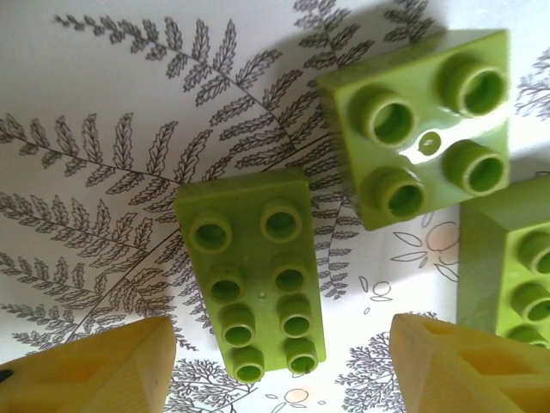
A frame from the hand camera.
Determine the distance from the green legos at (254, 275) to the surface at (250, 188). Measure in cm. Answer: Straight-line distance, the green legos at (254, 275) to the surface at (250, 188): 2.4 cm.
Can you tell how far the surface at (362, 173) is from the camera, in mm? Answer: In camera coordinates, the surface at (362, 173) has a depth of 66 mm.
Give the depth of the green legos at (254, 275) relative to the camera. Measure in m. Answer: In camera coordinates, the green legos at (254, 275) has a depth of 0.086 m.
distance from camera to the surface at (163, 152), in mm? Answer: In this image, the depth of the surface at (163, 152) is roughly 80 mm.
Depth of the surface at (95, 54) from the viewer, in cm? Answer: The surface at (95, 54) is at a depth of 6.9 cm.
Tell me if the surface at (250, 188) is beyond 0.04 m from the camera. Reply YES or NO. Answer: YES
